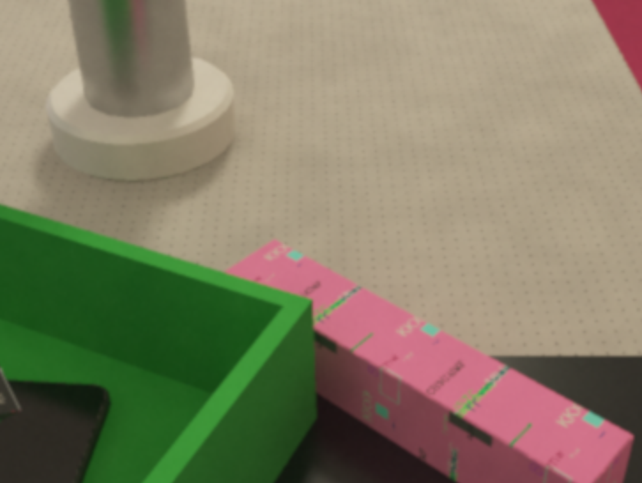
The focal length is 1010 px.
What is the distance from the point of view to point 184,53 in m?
0.655

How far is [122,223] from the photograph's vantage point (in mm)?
622

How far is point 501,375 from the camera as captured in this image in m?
0.448

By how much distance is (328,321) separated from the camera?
0.480m

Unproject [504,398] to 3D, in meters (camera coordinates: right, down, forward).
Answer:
(0.080, 0.069, 0.437)

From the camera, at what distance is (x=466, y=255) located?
0.590m

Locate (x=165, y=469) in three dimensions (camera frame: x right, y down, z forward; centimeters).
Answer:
(-5.6, 8.3, 36.9)

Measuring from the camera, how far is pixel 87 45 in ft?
2.080

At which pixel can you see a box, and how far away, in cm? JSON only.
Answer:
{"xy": [455, 404], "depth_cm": 43.5}

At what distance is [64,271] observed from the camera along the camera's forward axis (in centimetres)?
49.8

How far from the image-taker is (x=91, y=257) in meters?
0.482
